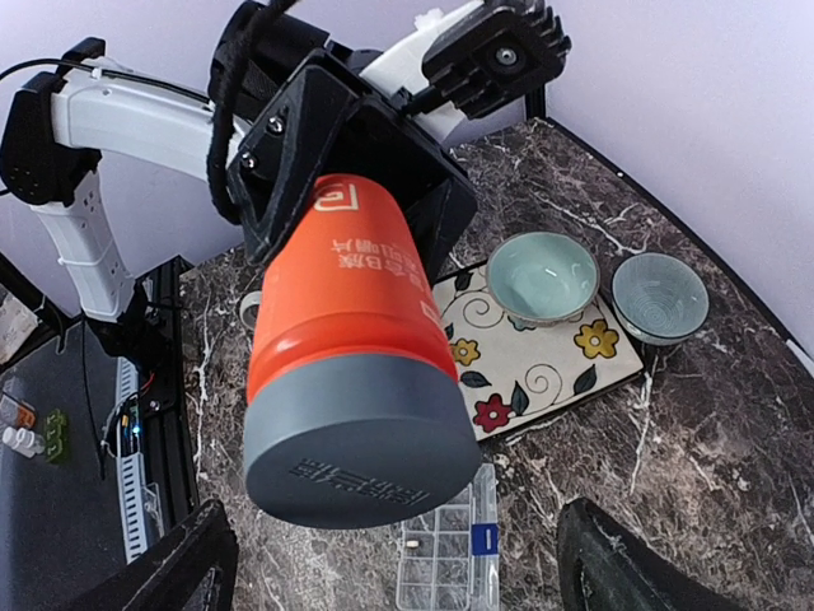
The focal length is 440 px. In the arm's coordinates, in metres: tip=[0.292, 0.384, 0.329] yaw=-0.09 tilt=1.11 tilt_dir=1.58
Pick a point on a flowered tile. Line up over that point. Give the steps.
Flowered tile: pixel (522, 372)
Going straight down, the gripper lands at: (396, 527)
Error right in the image ≈ 0.070 m
Error up in the image ≈ 0.198 m
Image right, in the arm's axes = (cos(yaw), sin(yaw)) = (cos(-0.09), sin(-0.09)) = (0.996, -0.090)
Image up, in the arm's axes = (-sin(yaw), cos(yaw)) = (0.090, 0.996)
Move = error right × image right + error up × image up = 0.070 × (0.996, -0.090) + 0.198 × (0.090, 0.996) = (0.088, 0.191) m
Goal = tip + move = (0.292, 0.384) + (0.088, 0.191) = (0.380, 0.575) m
Length of the move = √(0.088² + 0.191²) = 0.210 m
Lined up to begin with (within 0.02 m)? 0.210 ≥ 0.02, so no
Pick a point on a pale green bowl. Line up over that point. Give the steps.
Pale green bowl: pixel (541, 274)
Going straight down, the gripper lands at: (396, 527)
Error right in the image ≈ 0.108 m
Error up in the image ≈ 0.296 m
Image right, in the arm's axes = (cos(yaw), sin(yaw)) = (cos(-0.09), sin(-0.09)) = (0.996, -0.090)
Image up, in the arm's axes = (-sin(yaw), cos(yaw)) = (0.090, 0.996)
Move = error right × image right + error up × image up = 0.108 × (0.996, -0.090) + 0.296 × (0.090, 0.996) = (0.134, 0.285) m
Goal = tip + move = (0.292, 0.384) + (0.134, 0.285) = (0.426, 0.669) m
Length of the move = √(0.134² + 0.285²) = 0.315 m
Lined up to begin with (within 0.02 m)? 0.315 ≥ 0.02, so no
